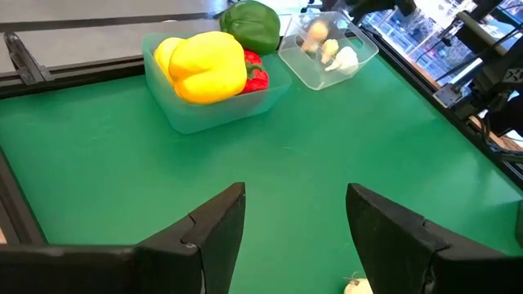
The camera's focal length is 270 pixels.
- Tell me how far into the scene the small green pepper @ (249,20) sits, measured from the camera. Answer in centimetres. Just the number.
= 35.9
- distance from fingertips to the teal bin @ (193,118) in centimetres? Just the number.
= 24.3
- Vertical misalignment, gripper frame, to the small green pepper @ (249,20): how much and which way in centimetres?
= 9.8 up
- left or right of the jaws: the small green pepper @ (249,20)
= left
